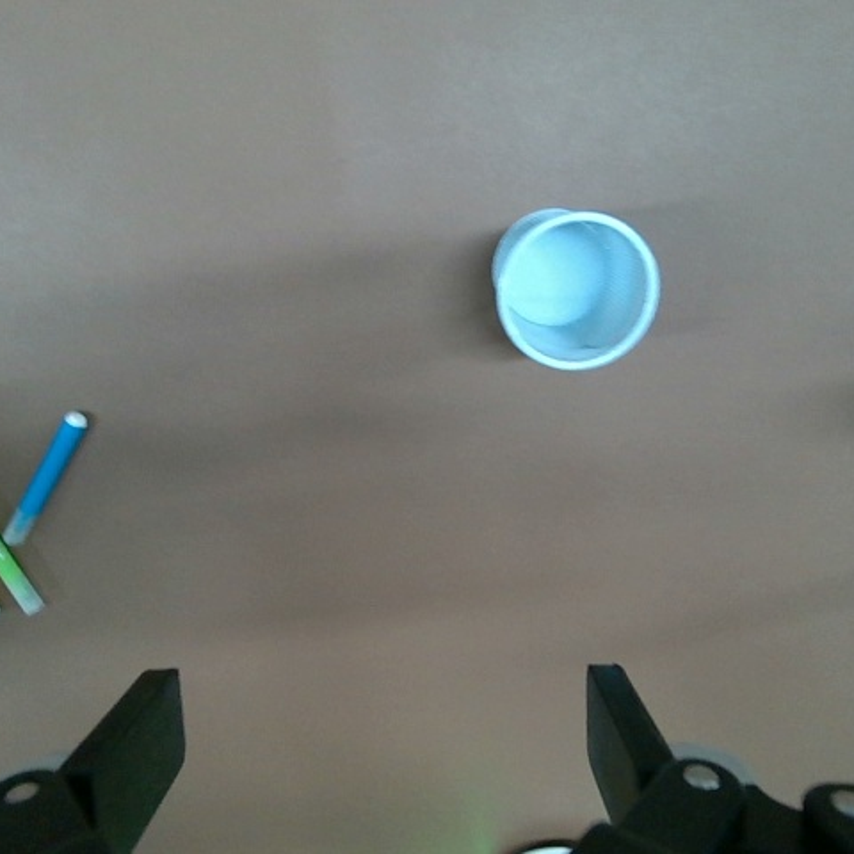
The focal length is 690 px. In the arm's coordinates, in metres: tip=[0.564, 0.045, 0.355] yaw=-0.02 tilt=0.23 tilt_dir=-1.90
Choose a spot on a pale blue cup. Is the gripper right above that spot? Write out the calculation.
Pale blue cup: pixel (575, 274)
Spot straight below the gripper: (444, 350)
Gap right in the picture ≈ 0.091 m
Gap up in the picture ≈ 0.055 m
Picture right, in the arm's axes = (cos(yaw), sin(yaw)) = (cos(-0.02), sin(-0.02)) = (1.000, -0.020)
Picture up, in the arm's axes = (-sin(yaw), cos(yaw)) = (0.020, 1.000)
Move = gap right * picture right + gap up * picture up = 0.091 * (1.000, -0.020) + 0.055 * (0.020, 1.000) = (0.092, 0.053) m
Target = tip + move = (0.564, 0.045) + (0.092, 0.053) = (0.656, 0.098) m
Length of the move = sqrt(0.092^2 + 0.053^2) = 0.106 m
Lined up (within 0.02 m)? 0.106 >= 0.02, so no
